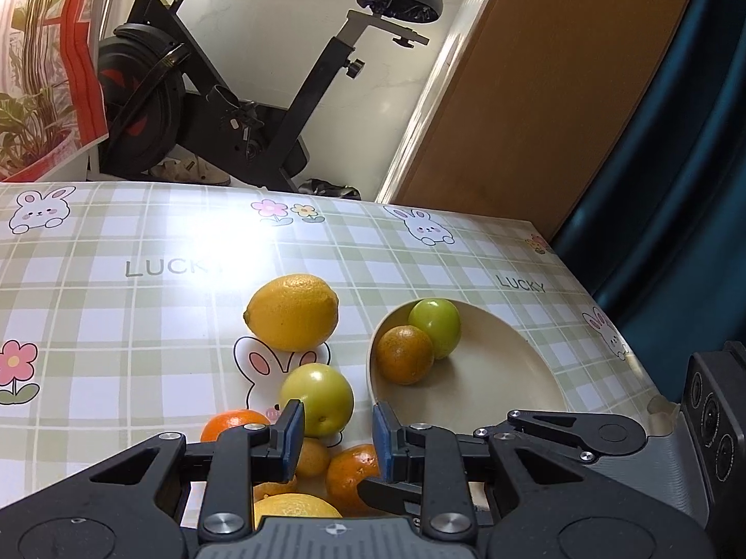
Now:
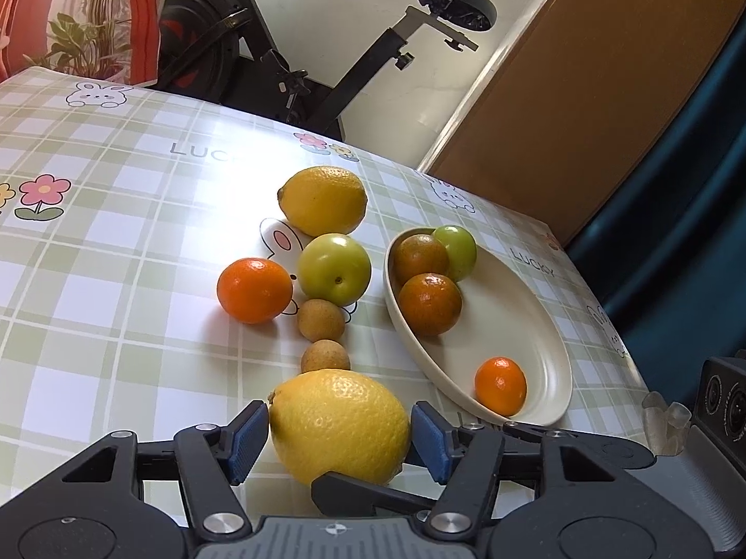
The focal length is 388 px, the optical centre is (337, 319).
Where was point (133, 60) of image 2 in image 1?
[79, 121]
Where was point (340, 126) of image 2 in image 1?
[302, 146]
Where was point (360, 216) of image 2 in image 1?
[333, 324]
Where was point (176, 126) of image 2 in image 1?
[126, 236]
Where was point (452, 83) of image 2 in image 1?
[408, 78]
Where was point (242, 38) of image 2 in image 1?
[185, 74]
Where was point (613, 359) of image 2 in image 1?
[614, 368]
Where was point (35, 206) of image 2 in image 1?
[11, 386]
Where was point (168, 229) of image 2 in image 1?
[144, 385]
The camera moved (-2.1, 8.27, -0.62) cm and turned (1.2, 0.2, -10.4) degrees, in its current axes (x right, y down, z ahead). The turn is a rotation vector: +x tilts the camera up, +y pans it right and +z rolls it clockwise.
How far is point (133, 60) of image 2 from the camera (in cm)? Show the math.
Same point in image 1: (79, 121)
Lens distortion: too large to triangulate
Depth by eye ≈ 77.4 cm
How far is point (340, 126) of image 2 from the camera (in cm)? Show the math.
Same point in image 1: (302, 146)
Lens distortion: too large to triangulate
Depth by eye ≈ 99.0 cm
